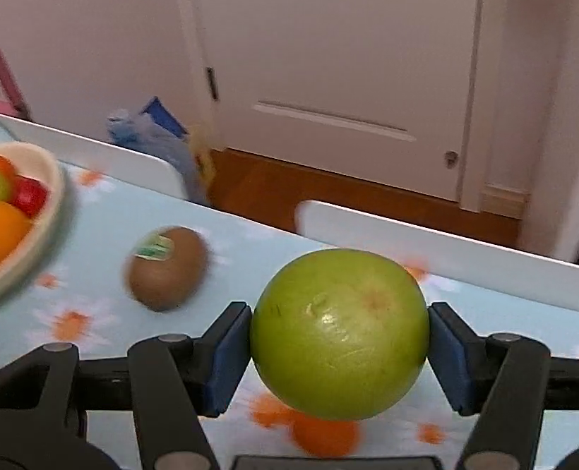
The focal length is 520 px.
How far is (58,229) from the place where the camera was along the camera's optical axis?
0.417m

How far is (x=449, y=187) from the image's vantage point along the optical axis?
1417mm

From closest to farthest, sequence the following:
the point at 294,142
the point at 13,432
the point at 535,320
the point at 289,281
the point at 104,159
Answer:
the point at 13,432 < the point at 289,281 < the point at 535,320 < the point at 104,159 < the point at 294,142

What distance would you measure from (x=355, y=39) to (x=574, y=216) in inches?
39.22

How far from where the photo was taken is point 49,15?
3.329 ft

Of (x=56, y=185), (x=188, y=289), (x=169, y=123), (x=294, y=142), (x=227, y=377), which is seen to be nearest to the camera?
(x=227, y=377)

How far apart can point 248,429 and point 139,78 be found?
4.122ft

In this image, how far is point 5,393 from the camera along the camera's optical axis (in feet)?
0.258

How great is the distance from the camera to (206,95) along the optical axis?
1585 mm

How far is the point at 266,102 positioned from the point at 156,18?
1.335 feet

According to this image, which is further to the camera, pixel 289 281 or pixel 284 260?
pixel 284 260

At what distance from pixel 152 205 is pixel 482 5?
0.920 meters

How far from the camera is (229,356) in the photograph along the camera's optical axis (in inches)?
4.43

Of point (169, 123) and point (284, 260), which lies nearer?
point (284, 260)

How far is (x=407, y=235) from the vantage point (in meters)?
0.334

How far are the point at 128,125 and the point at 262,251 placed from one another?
2.563 ft

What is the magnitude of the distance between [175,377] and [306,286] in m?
0.049

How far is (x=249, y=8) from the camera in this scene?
4.266ft

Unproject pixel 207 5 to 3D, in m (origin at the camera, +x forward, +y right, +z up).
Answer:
(1.355, -0.238, 0.631)

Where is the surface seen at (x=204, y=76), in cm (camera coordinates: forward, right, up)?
(154.0, -26.4, 47.7)

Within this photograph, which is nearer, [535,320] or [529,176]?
[535,320]

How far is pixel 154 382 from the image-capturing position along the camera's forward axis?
0.273 ft

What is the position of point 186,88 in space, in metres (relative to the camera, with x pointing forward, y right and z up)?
(1.551, -0.319, 0.442)
